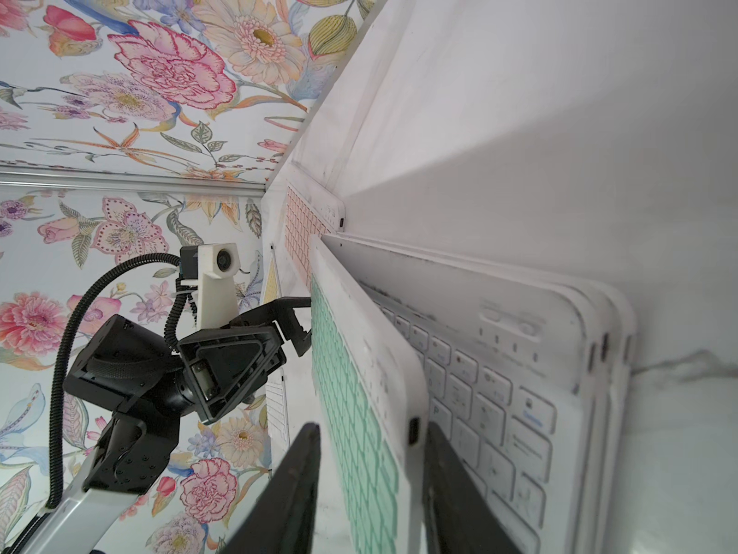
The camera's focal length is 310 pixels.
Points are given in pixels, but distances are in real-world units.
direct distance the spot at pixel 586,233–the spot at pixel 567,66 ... 5.9 cm.
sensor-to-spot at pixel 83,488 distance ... 29.7 cm.
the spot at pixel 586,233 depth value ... 11.2 cm.
